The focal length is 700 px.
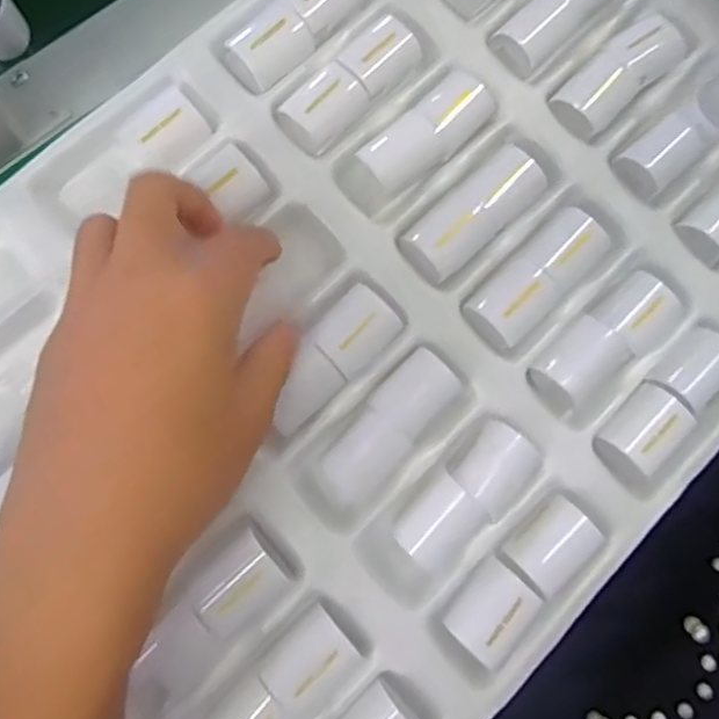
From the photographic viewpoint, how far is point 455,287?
335 mm

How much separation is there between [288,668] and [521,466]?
4.99 inches

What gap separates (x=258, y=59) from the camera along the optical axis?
317mm

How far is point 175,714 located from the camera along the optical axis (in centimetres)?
30.5

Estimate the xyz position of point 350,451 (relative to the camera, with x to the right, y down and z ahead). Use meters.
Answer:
(-0.005, 0.038, 0.321)

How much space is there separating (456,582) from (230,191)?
0.658ft

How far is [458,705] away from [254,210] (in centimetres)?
23.1

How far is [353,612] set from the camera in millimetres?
322

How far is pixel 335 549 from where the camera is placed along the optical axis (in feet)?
1.05

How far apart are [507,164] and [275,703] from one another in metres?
0.25

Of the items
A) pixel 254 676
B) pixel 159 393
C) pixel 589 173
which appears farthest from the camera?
pixel 589 173

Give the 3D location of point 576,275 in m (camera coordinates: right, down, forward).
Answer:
(0.102, -0.042, 0.334)

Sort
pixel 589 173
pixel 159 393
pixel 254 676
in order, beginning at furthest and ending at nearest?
1. pixel 589 173
2. pixel 254 676
3. pixel 159 393

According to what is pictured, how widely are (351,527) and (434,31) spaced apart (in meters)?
0.24

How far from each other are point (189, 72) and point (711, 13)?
0.891ft

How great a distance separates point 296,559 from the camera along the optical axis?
0.32 meters

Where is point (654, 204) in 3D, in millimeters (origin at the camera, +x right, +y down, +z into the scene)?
(146, -79, 350)

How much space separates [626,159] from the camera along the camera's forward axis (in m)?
0.34

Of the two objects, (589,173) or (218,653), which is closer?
(218,653)

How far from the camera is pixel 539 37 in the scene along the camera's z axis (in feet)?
1.09

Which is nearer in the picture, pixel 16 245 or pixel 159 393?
pixel 159 393

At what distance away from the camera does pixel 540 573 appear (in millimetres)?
322

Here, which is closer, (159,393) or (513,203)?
(159,393)
